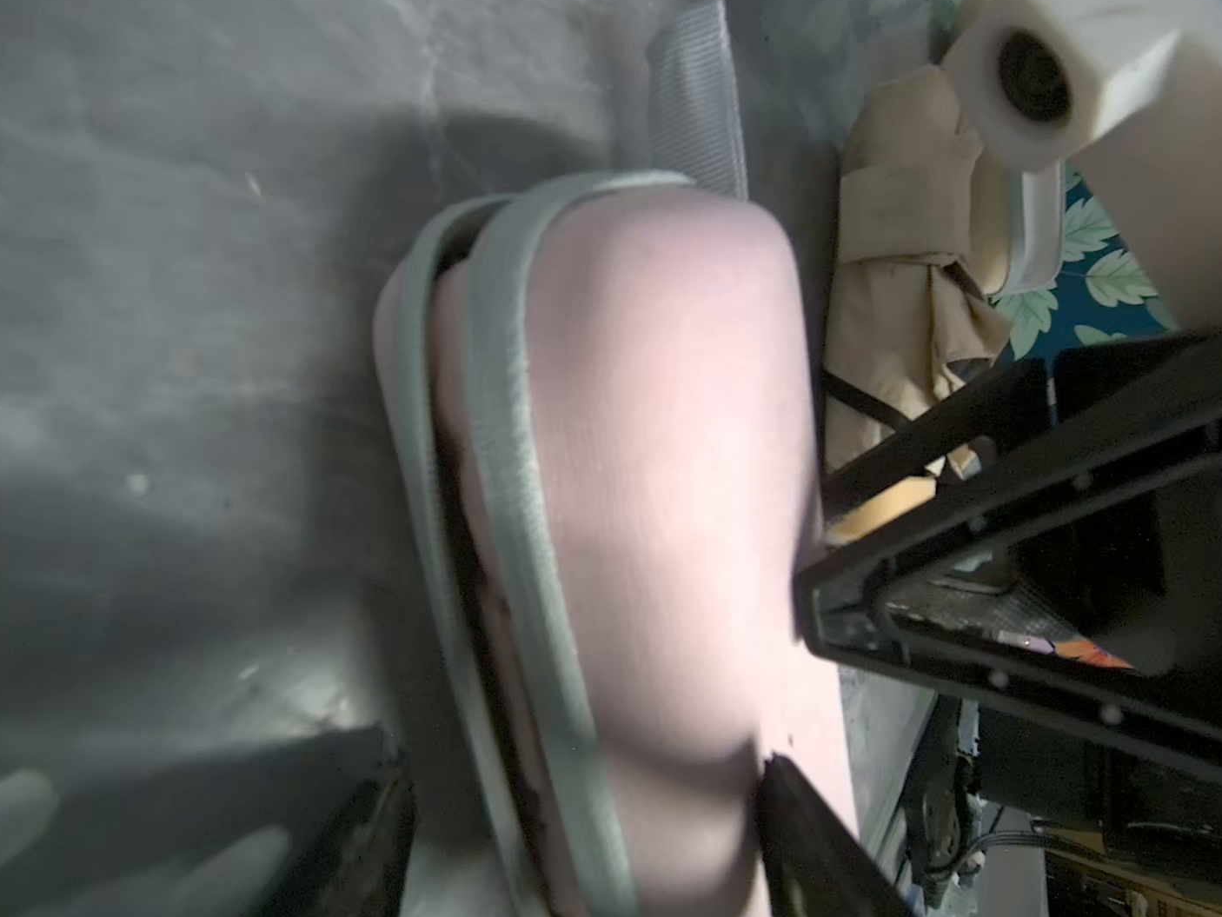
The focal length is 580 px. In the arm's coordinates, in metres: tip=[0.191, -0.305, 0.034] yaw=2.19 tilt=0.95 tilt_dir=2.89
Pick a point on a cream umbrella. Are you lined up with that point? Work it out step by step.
Cream umbrella: pixel (905, 293)
Where the gripper would land if it went straight down: (593, 786)
Gap right in the picture ≈ 0.153 m
Gap up in the picture ≈ 0.113 m
Picture right, in the arm's axes = (cos(yaw), sin(yaw)) = (cos(2.19), sin(2.19)) = (-0.580, 0.814)
Picture up, in the arm's axes = (-sin(yaw), cos(yaw)) = (-0.814, -0.580)
Move = gap right * picture right + gap up * picture up = 0.153 * (-0.580, 0.814) + 0.113 * (-0.814, -0.580) = (-0.181, 0.059) m
Target = tip + move = (0.191, -0.305) + (-0.181, 0.059) = (0.010, -0.246) m
Distance to move = sqrt((-0.181)^2 + 0.059^2) = 0.190 m
Lined up (within 0.02 m)? 0.190 >= 0.02, so no
